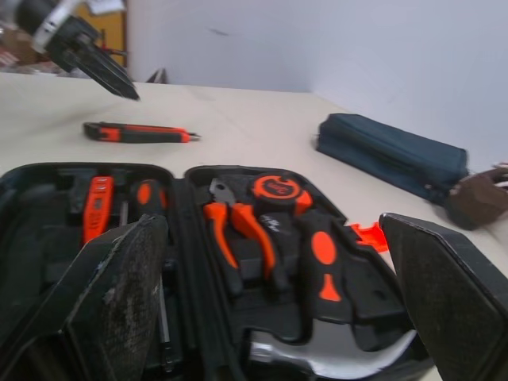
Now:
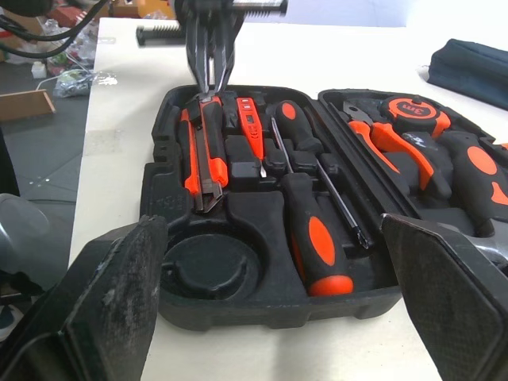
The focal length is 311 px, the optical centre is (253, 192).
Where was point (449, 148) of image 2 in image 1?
[303, 231]
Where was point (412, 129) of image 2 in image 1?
[272, 210]
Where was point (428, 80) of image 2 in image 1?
[316, 148]
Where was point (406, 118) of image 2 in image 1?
[267, 198]
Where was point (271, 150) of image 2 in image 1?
hidden
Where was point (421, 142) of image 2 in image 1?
[275, 225]
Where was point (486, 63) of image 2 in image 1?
[359, 137]
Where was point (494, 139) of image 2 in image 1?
[345, 220]
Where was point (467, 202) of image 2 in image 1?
[301, 296]
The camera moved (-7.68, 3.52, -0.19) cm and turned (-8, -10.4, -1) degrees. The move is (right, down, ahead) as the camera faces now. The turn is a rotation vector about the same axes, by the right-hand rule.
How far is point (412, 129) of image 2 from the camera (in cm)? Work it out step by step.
In image 1: (272, 210)
Lens distortion: small
Corrected for the turn = (272, 210) rotated by (8, 10.4, 1) degrees = (330, 167)
Disparity in x = 330 - 412 = -82 px
Pixels from centre = 330 - 253 = 77 px
Depth = (focal length * move right - pixels from centre * move ahead) / disparity = (311 * (-7.68) - 77 * (-0.19)) / (-82) = (-2388.48 - (-14.63)) / (-82) = -2373.85 / (-82) = 28.9 cm
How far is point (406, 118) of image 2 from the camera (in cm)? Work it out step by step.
In image 1: (267, 198)
Lens distortion: small
Corrected for the turn = (267, 198) rotated by (8, 10.4, 1) degrees = (325, 155)
Disparity in x = 325 - 406 = -81 px
Pixels from centre = 325 - 253 = 72 px
Depth = (focal length * move right - pixels from centre * move ahead) / disparity = (311 * (-7.68) - 72 * (-0.19)) / (-81) = (-2388.48 - (-13.68)) / (-81) = -2374.8 / (-81) = 29.3 cm
